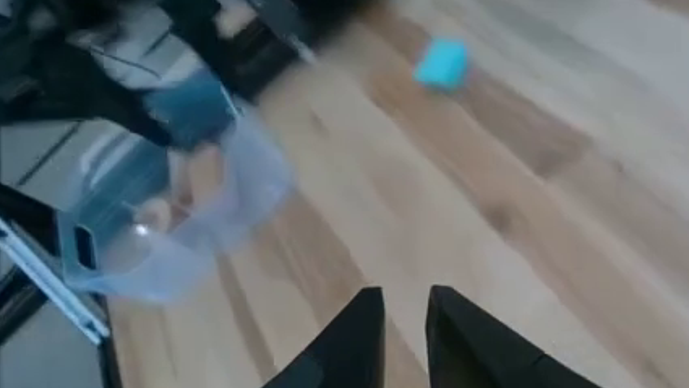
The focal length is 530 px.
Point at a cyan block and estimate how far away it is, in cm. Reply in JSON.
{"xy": [441, 65], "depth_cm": 39.0}
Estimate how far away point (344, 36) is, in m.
0.50
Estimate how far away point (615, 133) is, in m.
0.32
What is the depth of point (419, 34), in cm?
44.3
